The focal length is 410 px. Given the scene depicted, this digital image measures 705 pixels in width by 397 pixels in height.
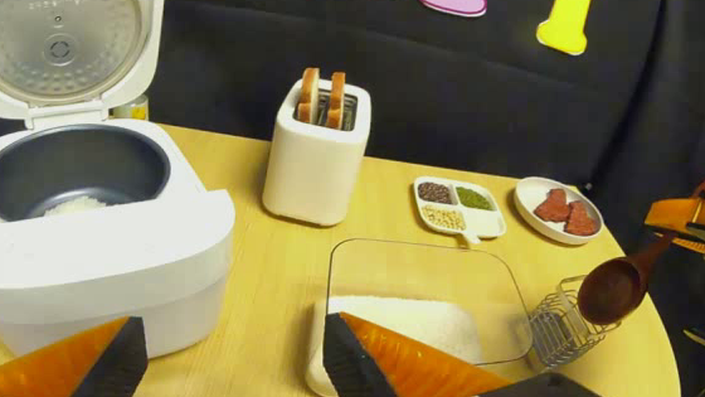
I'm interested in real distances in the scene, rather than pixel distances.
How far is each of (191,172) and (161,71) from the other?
422 mm

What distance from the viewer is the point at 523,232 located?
0.65 meters

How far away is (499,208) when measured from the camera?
2.224 feet

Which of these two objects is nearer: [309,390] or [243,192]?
[309,390]

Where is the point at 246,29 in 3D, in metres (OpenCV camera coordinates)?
(-0.177, -0.340, 0.638)

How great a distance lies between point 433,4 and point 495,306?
567 millimetres

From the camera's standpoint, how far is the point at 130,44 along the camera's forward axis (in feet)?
1.20

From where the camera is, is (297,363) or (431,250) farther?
(431,250)

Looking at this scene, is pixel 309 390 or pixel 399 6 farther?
pixel 399 6

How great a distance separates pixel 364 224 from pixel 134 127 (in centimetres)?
34.6

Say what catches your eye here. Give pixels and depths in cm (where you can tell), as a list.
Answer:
- wire chopstick holder (559, 328)
- toaster (316, 164): 49.3 cm
- rice cooker (88, 258): 20.2 cm

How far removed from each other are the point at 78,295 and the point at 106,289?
0.02 m

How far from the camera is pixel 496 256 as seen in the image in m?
0.57

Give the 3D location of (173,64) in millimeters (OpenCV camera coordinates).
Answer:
(-326, -281, 653)

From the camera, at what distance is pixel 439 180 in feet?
2.31

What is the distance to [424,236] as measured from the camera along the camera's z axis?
58.9 centimetres

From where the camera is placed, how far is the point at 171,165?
1.199ft

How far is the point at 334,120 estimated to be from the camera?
1.598 feet
